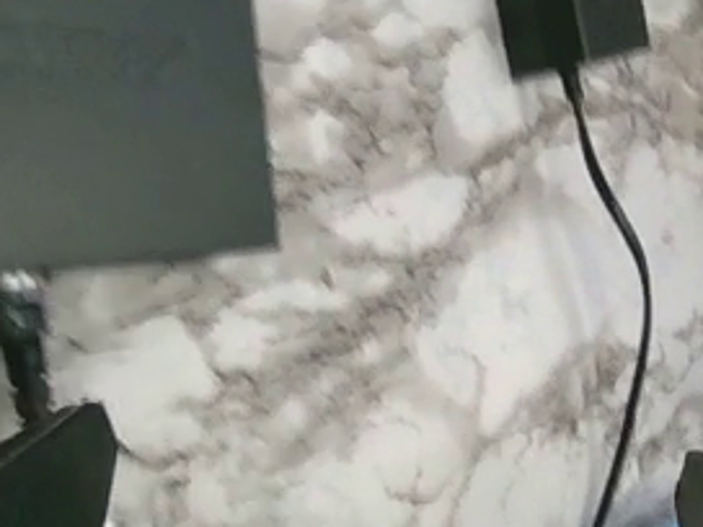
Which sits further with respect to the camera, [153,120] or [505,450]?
[505,450]

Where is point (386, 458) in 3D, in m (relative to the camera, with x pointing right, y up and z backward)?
(0.012, -0.067, -0.344)

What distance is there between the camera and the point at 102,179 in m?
0.245

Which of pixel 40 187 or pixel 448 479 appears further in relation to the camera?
pixel 448 479

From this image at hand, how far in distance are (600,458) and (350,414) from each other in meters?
0.163

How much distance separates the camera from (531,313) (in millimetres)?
412

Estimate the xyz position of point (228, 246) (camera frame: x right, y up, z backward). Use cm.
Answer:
(-3.2, 0.4, -27.0)

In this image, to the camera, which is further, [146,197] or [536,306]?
[536,306]

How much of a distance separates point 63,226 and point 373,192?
0.445 feet

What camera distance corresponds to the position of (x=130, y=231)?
0.817 ft

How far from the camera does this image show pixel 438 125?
37.7 centimetres

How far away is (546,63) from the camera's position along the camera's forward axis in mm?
401

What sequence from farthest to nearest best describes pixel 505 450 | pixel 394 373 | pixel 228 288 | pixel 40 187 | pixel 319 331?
pixel 505 450, pixel 394 373, pixel 319 331, pixel 228 288, pixel 40 187

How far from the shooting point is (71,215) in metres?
0.238

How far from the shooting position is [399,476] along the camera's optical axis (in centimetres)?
34.8

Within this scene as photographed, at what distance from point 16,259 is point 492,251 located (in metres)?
0.211

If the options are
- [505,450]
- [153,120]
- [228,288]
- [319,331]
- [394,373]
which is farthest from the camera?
[505,450]

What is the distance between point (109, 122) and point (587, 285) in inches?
10.22

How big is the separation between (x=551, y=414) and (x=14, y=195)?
259 millimetres

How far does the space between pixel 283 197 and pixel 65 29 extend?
3.76 inches

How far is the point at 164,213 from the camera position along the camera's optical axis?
256mm

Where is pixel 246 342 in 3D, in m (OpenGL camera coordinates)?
(-0.031, -0.024, -0.305)

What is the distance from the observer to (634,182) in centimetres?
48.2
